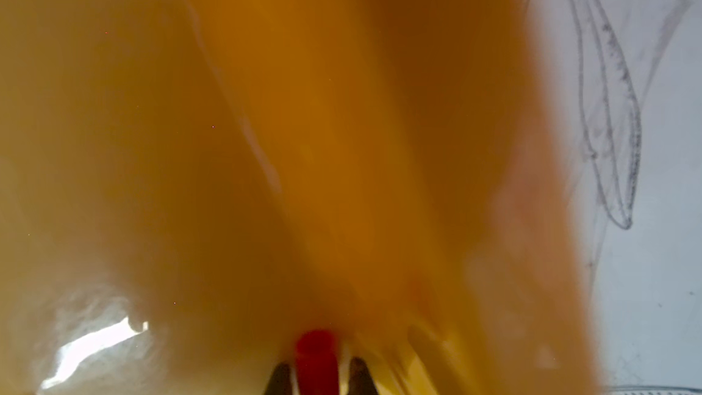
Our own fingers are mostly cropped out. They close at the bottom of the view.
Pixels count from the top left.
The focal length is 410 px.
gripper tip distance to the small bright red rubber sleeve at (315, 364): 0.7 cm
